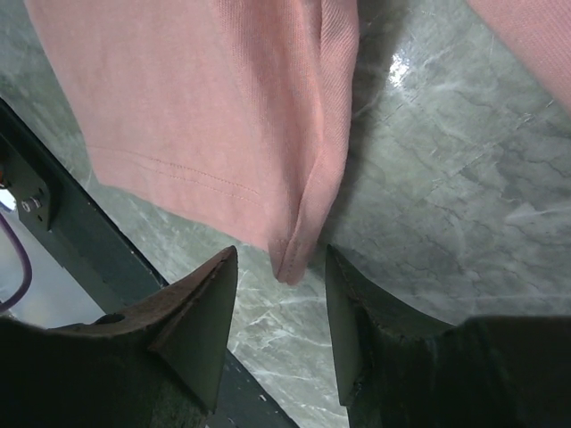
The pink cloth at (x=211, y=104) is located 2.7 inches from the end effector's fingertips.
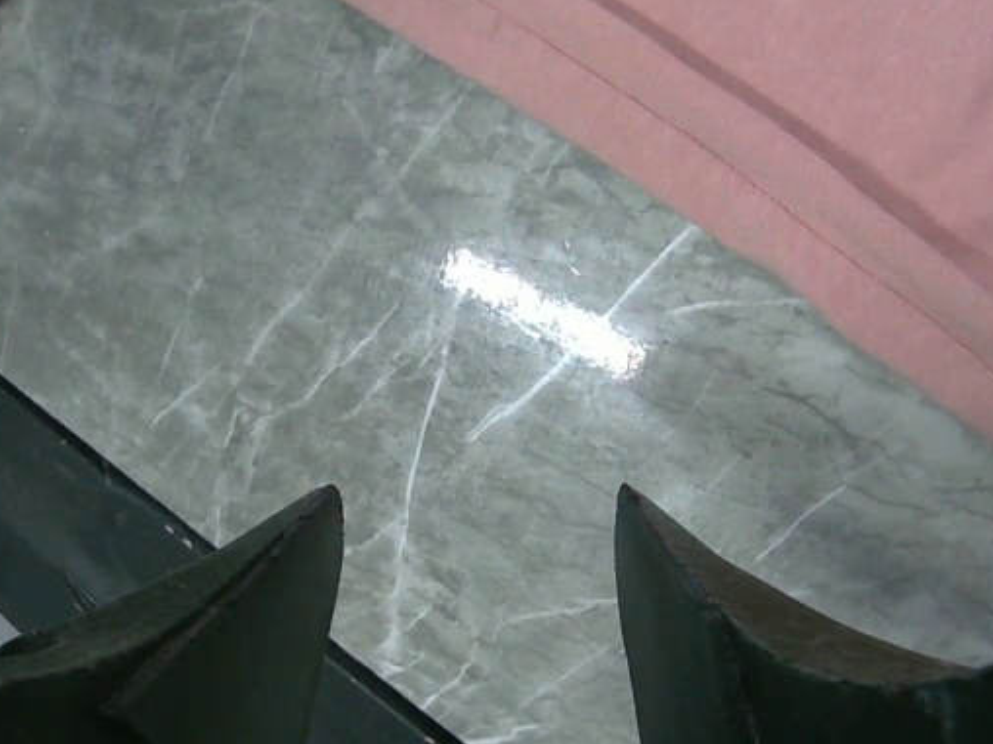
The pink cloth at (x=880, y=118) is located 5.1 inches from the end effector's fingertips.
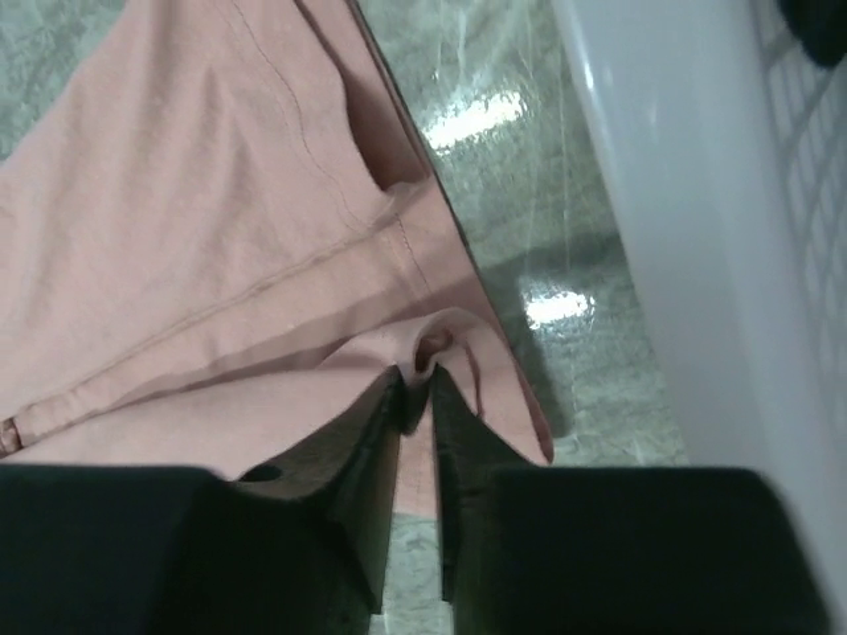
The pink cloth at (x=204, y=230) is located 5.0 inches from the end effector's fingertips.
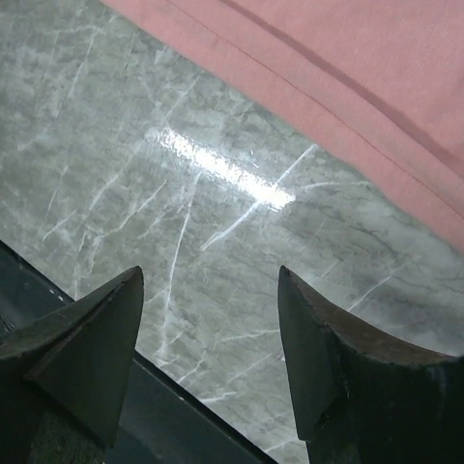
The pink cloth at (x=406, y=87) is located 4.9 inches from the end effector's fingertips.
